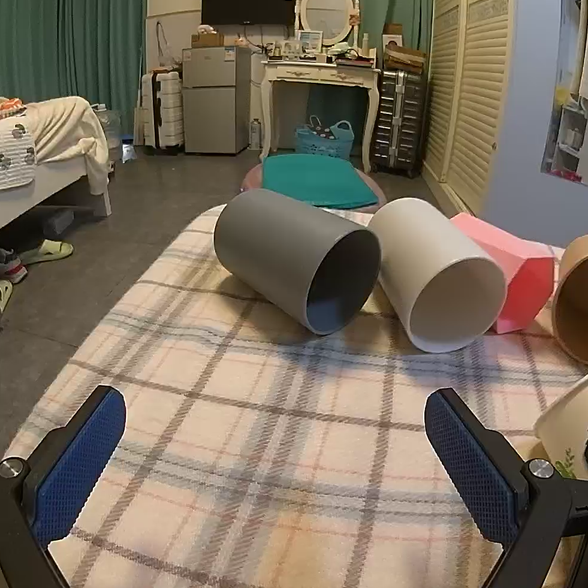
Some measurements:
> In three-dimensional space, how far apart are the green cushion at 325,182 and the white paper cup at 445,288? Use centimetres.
44.7 centimeters.
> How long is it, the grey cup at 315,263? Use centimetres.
11.4 centimeters.
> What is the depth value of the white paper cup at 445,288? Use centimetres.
21.2 centimeters.
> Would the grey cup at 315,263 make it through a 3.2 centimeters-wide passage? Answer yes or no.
No.
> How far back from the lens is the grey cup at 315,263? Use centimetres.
19.3 centimeters.
